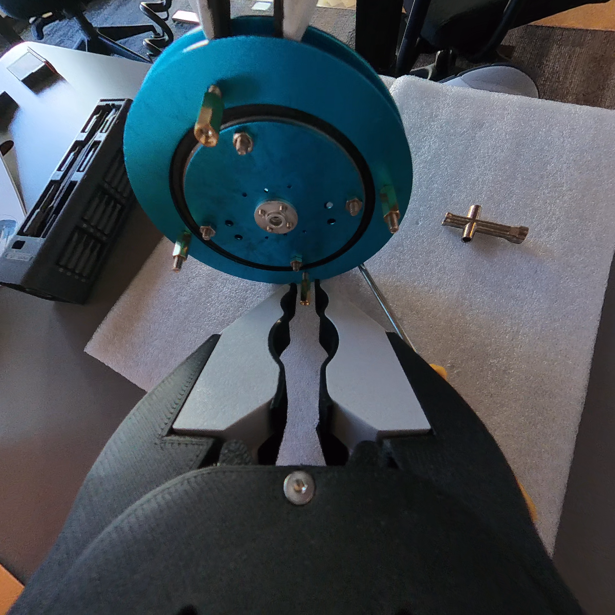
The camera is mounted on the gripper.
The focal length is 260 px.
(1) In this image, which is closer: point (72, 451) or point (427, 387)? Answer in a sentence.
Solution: Point (72, 451) and point (427, 387) differ in depth, and the closer of them is point (427, 387).
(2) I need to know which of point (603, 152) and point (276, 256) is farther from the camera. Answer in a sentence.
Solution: Between point (603, 152) and point (276, 256), the more distant from the lens is point (603, 152).
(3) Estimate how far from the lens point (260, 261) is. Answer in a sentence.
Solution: Point (260, 261) appears at a camera distance of 5.3 inches.
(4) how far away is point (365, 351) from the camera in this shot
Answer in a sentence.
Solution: Along the camera's viewing axis, point (365, 351) is 3.4 inches out.
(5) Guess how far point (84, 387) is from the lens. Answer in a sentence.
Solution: Point (84, 387) is at a depth of 6.9 inches.
